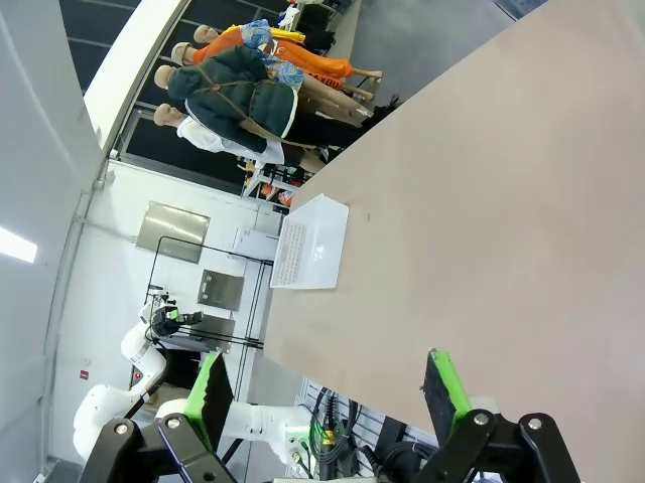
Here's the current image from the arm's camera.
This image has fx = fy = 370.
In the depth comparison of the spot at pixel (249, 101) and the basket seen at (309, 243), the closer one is the basket seen at (309, 243).
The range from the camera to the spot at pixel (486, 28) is 179 centimetres.
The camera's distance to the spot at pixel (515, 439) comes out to 8 centimetres.
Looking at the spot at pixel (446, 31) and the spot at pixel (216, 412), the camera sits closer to the spot at pixel (216, 412).
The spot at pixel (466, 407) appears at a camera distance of 10 centimetres.
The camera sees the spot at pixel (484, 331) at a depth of 40 centimetres.
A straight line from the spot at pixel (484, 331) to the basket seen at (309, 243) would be 67 centimetres long.
